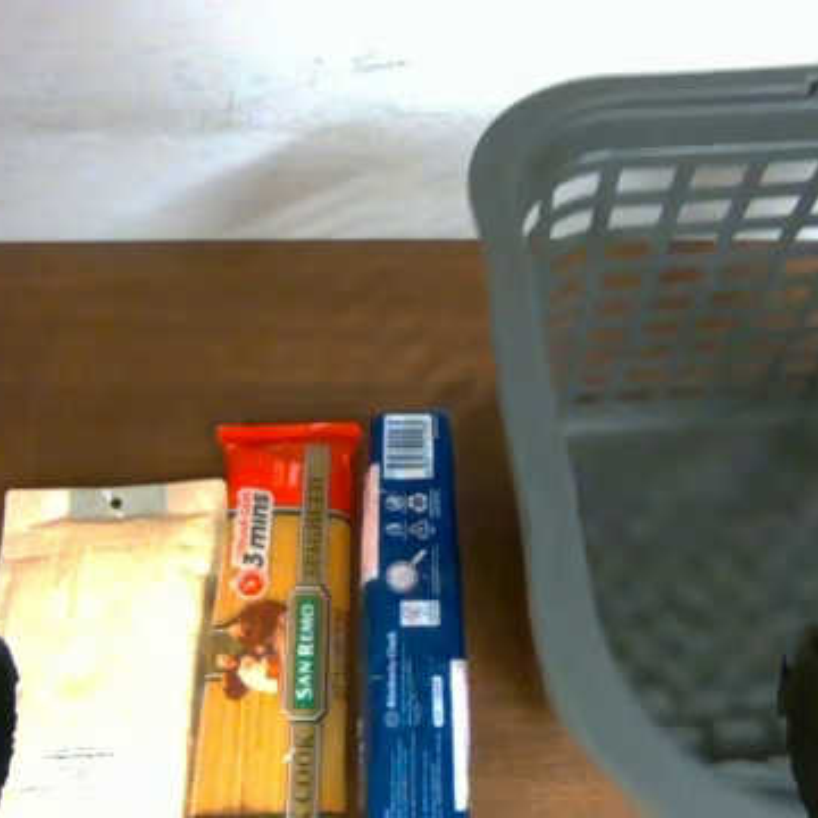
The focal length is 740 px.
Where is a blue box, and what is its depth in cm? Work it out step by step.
Pixel: (414, 669)
Endpoints: (362, 614), (460, 614)
Apparent size = 460 − 362 = 98 px
Physical size ≈ 5.5 cm
Distance = focal length × physical size ÷ apparent size = 740 × 5.5 ÷ 98 = 41.5 cm
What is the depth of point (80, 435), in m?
0.556
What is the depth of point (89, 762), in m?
0.427
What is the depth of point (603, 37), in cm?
49.9
